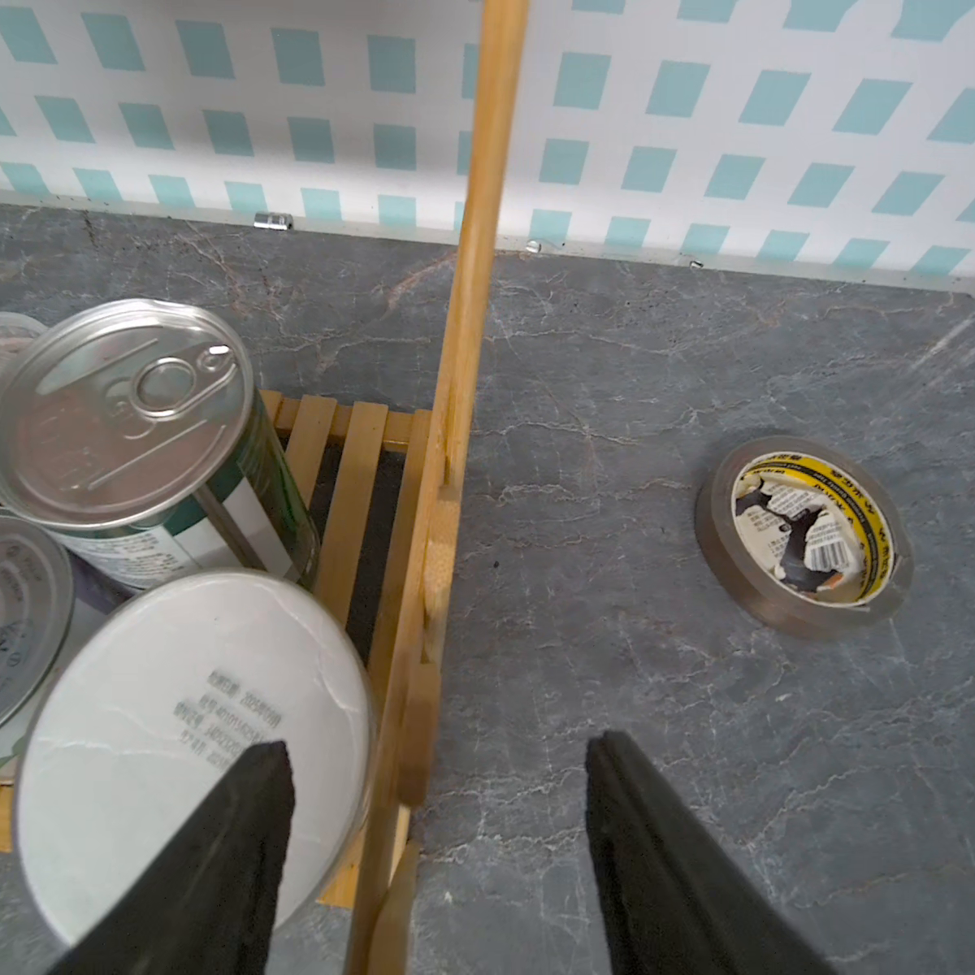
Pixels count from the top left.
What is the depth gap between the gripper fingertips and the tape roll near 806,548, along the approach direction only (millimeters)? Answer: approximately 184 millimetres
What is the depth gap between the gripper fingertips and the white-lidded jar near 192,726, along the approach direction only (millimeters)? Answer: approximately 35 millimetres
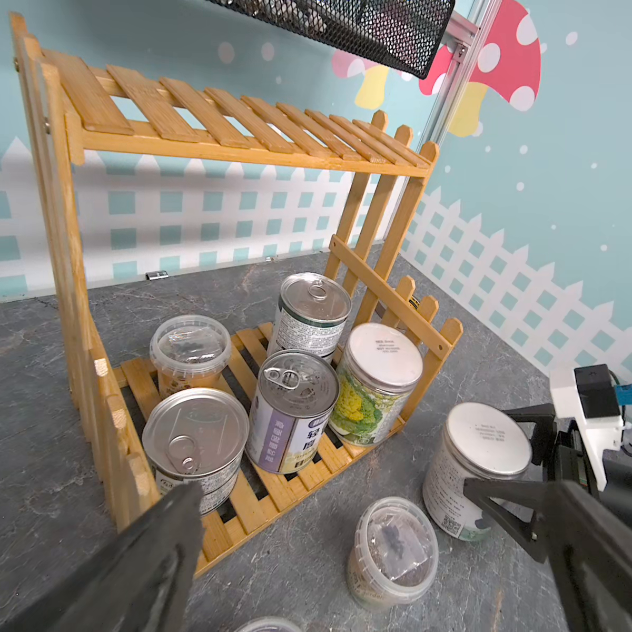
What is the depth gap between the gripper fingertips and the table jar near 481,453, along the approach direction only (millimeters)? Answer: approximately 175 millimetres
